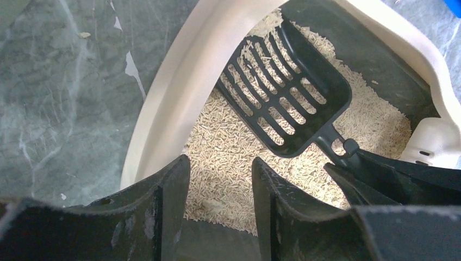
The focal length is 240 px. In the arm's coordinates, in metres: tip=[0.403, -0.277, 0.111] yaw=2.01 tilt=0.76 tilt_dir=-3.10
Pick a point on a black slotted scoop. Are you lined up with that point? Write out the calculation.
Black slotted scoop: pixel (258, 103)
Spot straight below the gripper: (194, 134)
Gap right in the picture ≈ 0.066 m
Gap up in the picture ≈ 0.029 m
Picture right, in the arm's axes = (cos(yaw), sin(yaw)) = (cos(2.01), sin(2.01)) = (-0.425, 0.905)
Picture up, in the arm's axes = (-sin(yaw), cos(yaw)) = (-0.905, -0.425)
Move = gap right × picture right + gap up × picture up = 0.066 × (-0.425, 0.905) + 0.029 × (-0.905, -0.425) = (-0.054, 0.047) m
Goal = tip + move = (0.403, -0.277) + (-0.054, 0.047) = (0.349, -0.230) m
Length of the move = √((-0.054)² + 0.047²) = 0.072 m
Lined up (within 0.02 m)? 0.072 ≥ 0.02, so no
